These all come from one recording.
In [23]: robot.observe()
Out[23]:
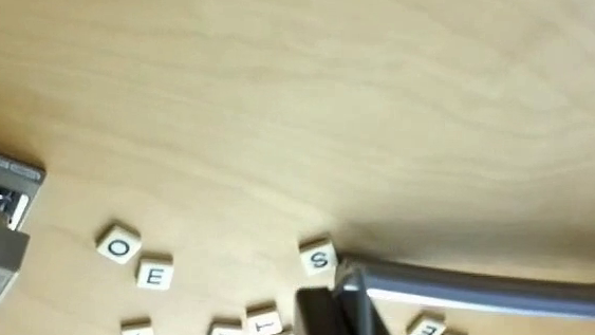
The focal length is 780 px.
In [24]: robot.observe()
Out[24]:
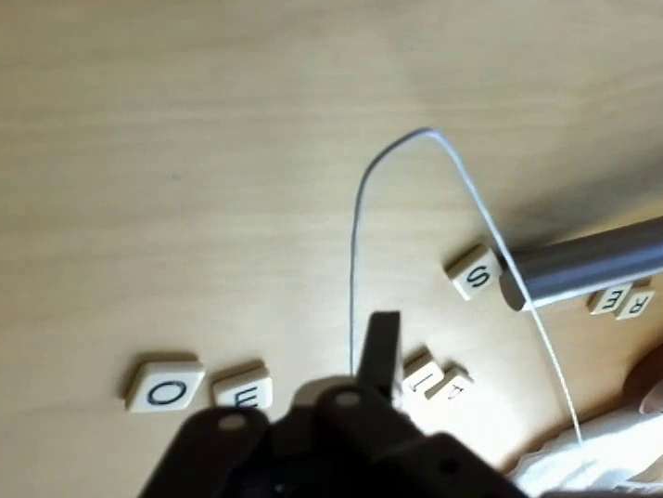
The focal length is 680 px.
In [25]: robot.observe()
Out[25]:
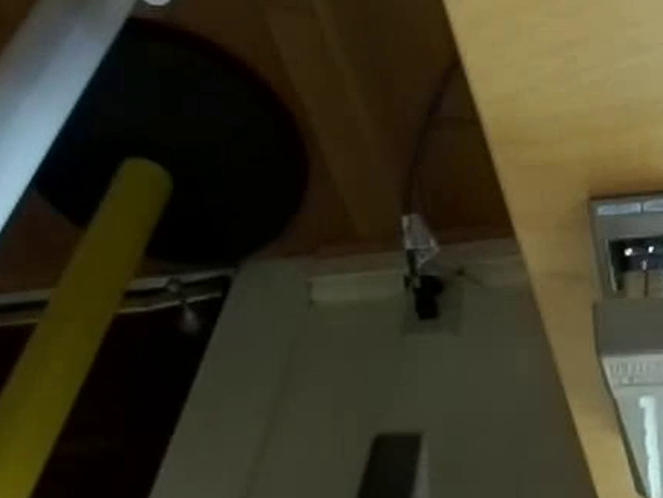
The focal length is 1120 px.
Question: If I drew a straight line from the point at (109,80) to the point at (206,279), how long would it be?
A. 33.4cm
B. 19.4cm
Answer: A. 33.4cm

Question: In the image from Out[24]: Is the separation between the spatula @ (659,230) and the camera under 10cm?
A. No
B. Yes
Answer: A. No

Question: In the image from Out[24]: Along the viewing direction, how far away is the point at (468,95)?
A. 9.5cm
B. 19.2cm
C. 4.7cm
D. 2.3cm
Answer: B. 19.2cm

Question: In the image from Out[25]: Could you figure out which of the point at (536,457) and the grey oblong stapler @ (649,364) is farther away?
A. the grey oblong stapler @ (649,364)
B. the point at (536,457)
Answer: B. the point at (536,457)

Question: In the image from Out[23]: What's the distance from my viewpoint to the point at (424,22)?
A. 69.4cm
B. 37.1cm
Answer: B. 37.1cm

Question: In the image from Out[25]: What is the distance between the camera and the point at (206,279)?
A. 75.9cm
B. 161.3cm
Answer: B. 161.3cm

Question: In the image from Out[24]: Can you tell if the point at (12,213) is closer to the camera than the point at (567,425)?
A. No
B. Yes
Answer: B. Yes

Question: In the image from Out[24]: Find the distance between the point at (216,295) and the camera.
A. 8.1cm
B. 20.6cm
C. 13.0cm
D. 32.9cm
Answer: B. 20.6cm

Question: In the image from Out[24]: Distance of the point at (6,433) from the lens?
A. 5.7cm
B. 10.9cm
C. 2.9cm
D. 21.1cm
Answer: D. 21.1cm

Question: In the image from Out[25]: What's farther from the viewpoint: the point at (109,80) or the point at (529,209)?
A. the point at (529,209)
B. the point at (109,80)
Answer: B. the point at (109,80)

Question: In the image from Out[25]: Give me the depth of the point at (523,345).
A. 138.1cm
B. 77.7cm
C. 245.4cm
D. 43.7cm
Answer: A. 138.1cm

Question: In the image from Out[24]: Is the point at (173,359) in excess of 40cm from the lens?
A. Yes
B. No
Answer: B. No

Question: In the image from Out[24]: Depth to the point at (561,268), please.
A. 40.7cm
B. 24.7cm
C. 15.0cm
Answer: B. 24.7cm

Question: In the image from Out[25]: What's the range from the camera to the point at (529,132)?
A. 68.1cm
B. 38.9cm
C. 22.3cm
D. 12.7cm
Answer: B. 38.9cm

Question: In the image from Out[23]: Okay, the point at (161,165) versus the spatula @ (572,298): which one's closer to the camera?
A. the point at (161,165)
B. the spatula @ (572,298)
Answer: A. the point at (161,165)

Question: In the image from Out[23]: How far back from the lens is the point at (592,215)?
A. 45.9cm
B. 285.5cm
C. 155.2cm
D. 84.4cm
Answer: A. 45.9cm

